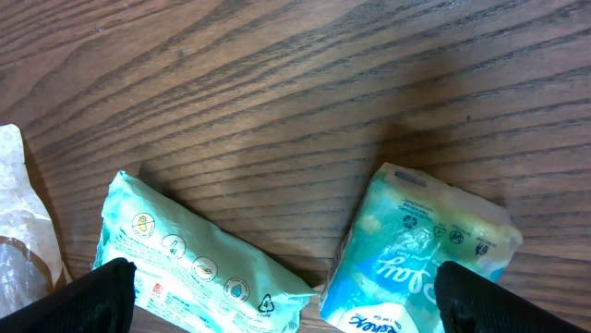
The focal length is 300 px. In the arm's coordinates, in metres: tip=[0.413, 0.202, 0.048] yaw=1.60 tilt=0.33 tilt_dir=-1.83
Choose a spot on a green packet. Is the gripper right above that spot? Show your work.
Green packet: pixel (212, 285)
Spot straight below the gripper: (328, 202)
Error right in the picture ≈ -0.050 m
Error up in the picture ≈ -0.041 m
Picture right, in the arm's axes = (cos(yaw), sin(yaw)) = (cos(1.60), sin(1.60)) = (-0.029, 1.000)
Picture up, in the arm's axes = (-sin(yaw), cos(yaw)) = (-1.000, -0.029)
Move = error right * picture right + error up * picture up = -0.050 * (-0.029, 1.000) + (-0.041) * (-1.000, -0.029) = (0.042, -0.049) m
Target = tip + move = (0.413, 0.202) + (0.042, -0.049) = (0.455, 0.153) m
Distance to move = sqrt(0.042^2 + (-0.049)^2) = 0.065 m
Lined up (within 0.02 m)? 0.065 >= 0.02, so no
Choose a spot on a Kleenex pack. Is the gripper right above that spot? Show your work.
Kleenex pack: pixel (426, 223)
Spot straight below the gripper: (328, 202)
Error right in the picture ≈ 0.039 m
Error up in the picture ≈ 0.011 m (measured in the arm's xy plane; from this camera angle, the point appears below the landing spot)
Picture right, in the arm's axes = (cos(yaw), sin(yaw)) = (cos(1.60), sin(1.60)) = (-0.029, 1.000)
Picture up, in the arm's axes = (-sin(yaw), cos(yaw)) = (-1.000, -0.029)
Move = error right * picture right + error up * picture up = 0.039 * (-0.029, 1.000) + 0.011 * (-1.000, -0.029) = (-0.012, 0.039) m
Target = tip + move = (0.413, 0.202) + (-0.012, 0.039) = (0.401, 0.241) m
Distance to move = sqrt((-0.012)^2 + 0.039^2) = 0.041 m
Lined up (within 0.02 m)? 0.041 >= 0.02, so no
